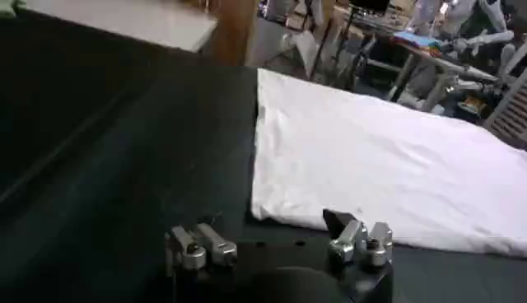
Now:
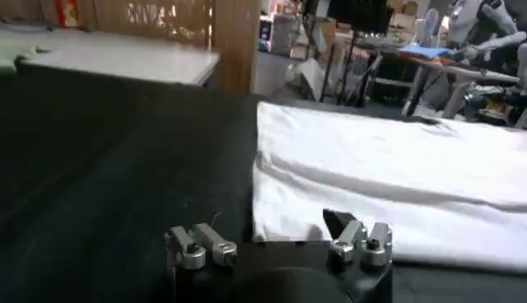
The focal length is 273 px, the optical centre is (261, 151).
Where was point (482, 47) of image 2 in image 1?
[472, 42]
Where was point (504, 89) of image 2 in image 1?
[483, 86]
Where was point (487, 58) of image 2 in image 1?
[474, 53]
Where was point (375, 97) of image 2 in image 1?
[365, 78]
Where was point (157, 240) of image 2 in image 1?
[168, 191]
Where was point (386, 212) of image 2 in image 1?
[353, 186]
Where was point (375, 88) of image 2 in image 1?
[366, 69]
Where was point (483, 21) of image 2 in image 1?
[478, 14]
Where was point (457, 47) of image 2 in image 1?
[448, 39]
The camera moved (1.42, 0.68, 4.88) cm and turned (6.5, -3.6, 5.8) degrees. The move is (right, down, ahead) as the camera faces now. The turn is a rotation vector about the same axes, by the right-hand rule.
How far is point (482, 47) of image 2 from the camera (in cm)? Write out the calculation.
In image 1: (472, 42)
Lens distortion: small
Without the rotation = (472, 42) rotated by (-6.5, 3.6, -5.8) degrees = (480, 51)
Shift in y = 51 - 47 = 4 px, too small to triangulate
Estimated depth ≈ 228.7 cm
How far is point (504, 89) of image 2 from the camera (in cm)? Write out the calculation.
In image 1: (483, 86)
Lens distortion: small
Without the rotation = (483, 86) rotated by (-6.5, 3.6, -5.8) degrees = (500, 92)
Shift in x = 500 - 504 = -4 px, too small to triangulate
Estimated depth ≈ 165.0 cm
